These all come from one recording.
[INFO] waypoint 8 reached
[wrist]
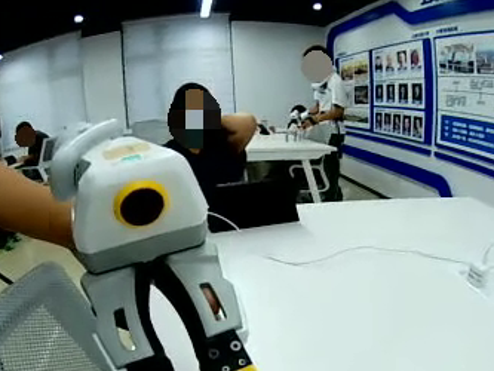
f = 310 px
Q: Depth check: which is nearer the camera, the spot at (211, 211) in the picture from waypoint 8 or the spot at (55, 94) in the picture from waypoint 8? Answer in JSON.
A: {"estimate": "spot at (211, 211) in the picture from waypoint 8"}
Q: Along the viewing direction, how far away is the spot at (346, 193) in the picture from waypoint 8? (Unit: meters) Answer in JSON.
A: {"estimate_m": 4.14}
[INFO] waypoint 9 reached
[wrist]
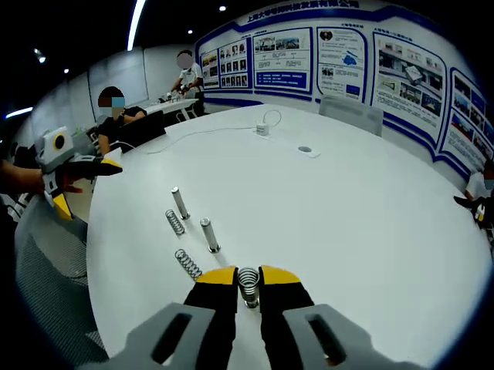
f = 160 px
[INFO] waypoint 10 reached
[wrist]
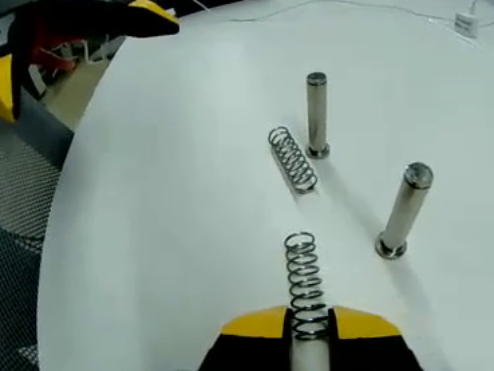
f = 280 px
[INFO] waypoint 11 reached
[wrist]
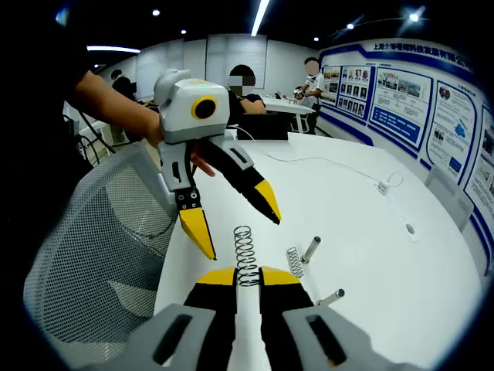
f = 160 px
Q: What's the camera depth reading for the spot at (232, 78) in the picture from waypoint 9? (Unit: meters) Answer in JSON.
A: {"estimate_m": 2.82}
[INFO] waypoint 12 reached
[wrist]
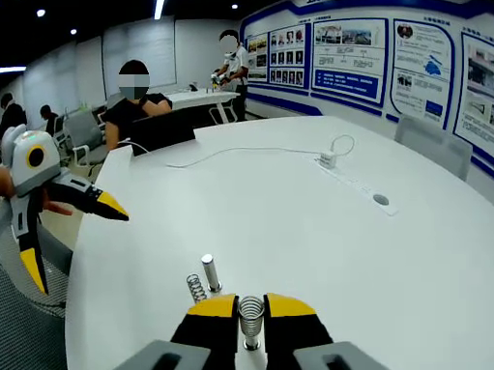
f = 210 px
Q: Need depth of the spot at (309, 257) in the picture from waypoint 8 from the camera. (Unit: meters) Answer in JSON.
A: {"estimate_m": 0.59}
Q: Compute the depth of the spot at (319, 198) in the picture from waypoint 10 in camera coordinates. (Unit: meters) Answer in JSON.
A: {"estimate_m": 0.16}
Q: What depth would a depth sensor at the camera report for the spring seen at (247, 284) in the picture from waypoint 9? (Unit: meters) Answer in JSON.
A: {"estimate_m": 0.10}
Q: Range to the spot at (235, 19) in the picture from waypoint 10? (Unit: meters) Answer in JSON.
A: {"estimate_m": 0.45}
